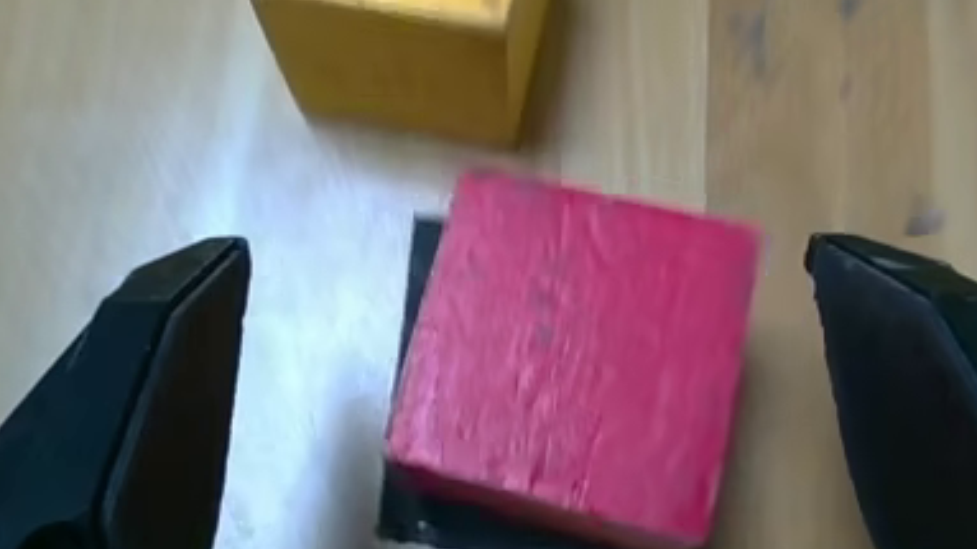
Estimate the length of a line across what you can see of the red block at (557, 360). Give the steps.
Actual span ≈ 3.9 cm
Endpoints: (417, 331), (734, 398)
Apparent span = sqrt((734 - 417)^2 + (398 - 331)^2) = 324 px
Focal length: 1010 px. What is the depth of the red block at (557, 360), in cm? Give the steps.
Depth = focal length * actual span / apparent span = 1010 * 3.9 / 324 = 12.2 cm
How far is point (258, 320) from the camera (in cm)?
17.1
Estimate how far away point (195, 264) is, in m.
0.11
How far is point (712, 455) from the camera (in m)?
0.12
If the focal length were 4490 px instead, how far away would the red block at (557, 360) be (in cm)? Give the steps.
Depth = focal length * actual span / apparent span = 4490 * 3.9 / 324 = 54.0 cm
